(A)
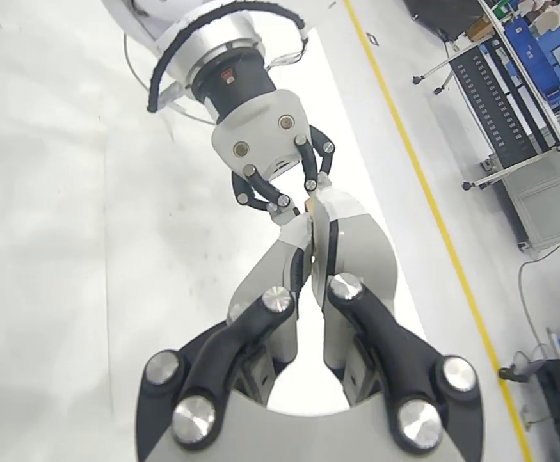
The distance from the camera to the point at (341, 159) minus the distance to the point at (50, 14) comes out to 0.192 m.
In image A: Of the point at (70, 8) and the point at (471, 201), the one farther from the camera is the point at (471, 201).
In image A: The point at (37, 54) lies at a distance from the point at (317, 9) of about 2.625 m.
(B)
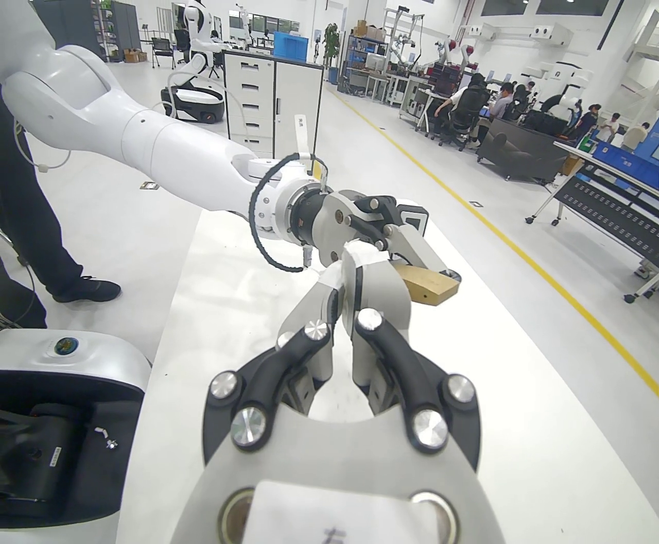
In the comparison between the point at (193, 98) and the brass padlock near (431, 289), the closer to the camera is the brass padlock near (431, 289).
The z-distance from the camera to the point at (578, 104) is 3.309 m.
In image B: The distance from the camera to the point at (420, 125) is 5.066 m.
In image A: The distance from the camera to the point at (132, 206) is 0.328 m.
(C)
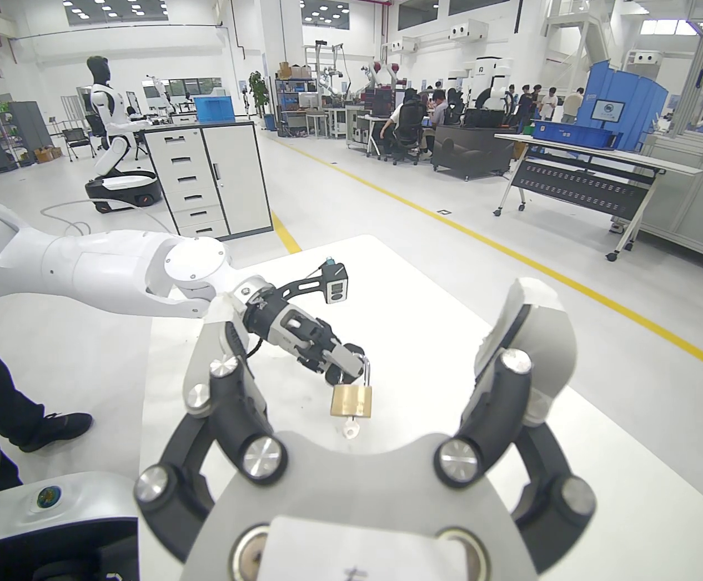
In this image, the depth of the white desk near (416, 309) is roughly 0.552 m.
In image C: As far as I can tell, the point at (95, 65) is 2.867 m from the camera.
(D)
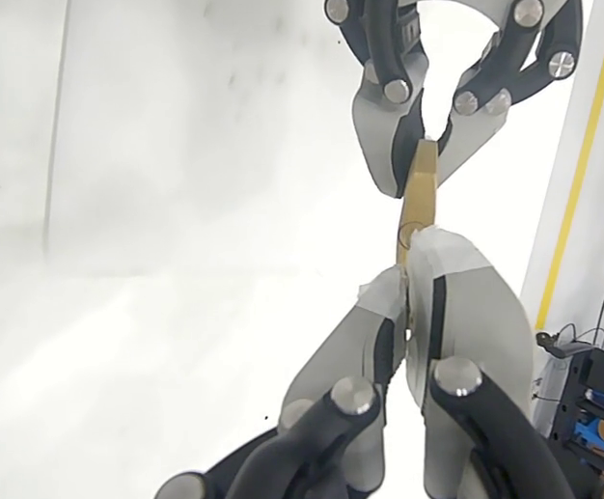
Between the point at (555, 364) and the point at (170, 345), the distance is 2.525 m.
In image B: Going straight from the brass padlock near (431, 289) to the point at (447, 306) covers 0.346 m.
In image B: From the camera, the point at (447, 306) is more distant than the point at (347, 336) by 0.077 m.
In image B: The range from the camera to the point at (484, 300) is 0.471 m.
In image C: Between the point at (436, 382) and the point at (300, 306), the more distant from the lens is the point at (300, 306).
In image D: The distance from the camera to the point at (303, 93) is 0.274 m.
